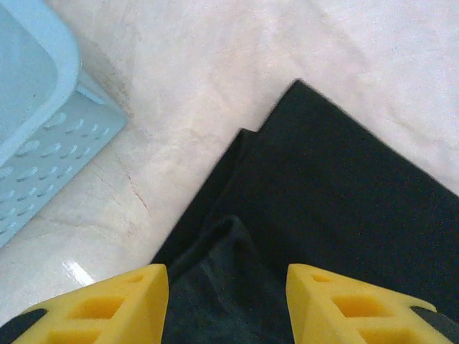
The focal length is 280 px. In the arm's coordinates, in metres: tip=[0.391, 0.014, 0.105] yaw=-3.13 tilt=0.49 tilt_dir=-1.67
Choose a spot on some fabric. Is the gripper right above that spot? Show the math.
Fabric: pixel (323, 197)
Where the gripper would land: (218, 233)
Error right in the picture: about 0.067 m
Error up in the picture: about 0.021 m
Picture right, in the arm's axes = (cos(yaw), sin(yaw)) = (cos(-3.13), sin(-3.13)) = (-1.000, -0.012)
Picture up, in the arm's axes = (-sin(yaw), cos(yaw)) = (0.012, -1.000)
Move = error right * picture right + error up * picture up = 0.067 * (-1.000, -0.012) + 0.021 * (0.012, -1.000) = (-0.067, -0.022) m
New position = tip + move = (0.391, 0.014) + (-0.067, -0.022) = (0.324, -0.008) m
Length of the move = sqrt((-0.067)^2 + (-0.022)^2) = 0.071 m
Lined up (within 0.02 m)? 0.071 >= 0.02, so no
